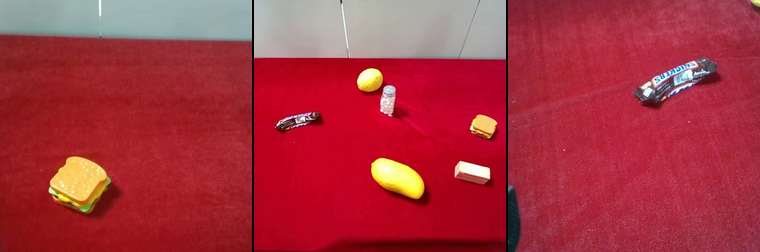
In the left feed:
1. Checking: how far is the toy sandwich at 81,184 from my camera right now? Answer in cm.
approximately 39.2 cm
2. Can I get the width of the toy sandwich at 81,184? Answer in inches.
approximately 2.5 in
